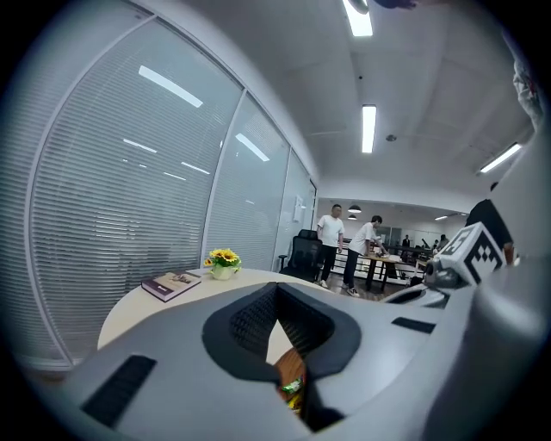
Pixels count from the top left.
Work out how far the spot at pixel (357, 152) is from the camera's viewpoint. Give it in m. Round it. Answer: 2.95 m.
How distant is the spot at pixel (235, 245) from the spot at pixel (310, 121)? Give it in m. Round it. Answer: 3.01 m.
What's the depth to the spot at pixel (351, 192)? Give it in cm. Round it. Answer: 310 cm.
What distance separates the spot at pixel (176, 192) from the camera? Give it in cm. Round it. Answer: 68 cm.
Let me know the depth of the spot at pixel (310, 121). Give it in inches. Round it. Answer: 97 in.
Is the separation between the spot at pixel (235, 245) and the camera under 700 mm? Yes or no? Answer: No.
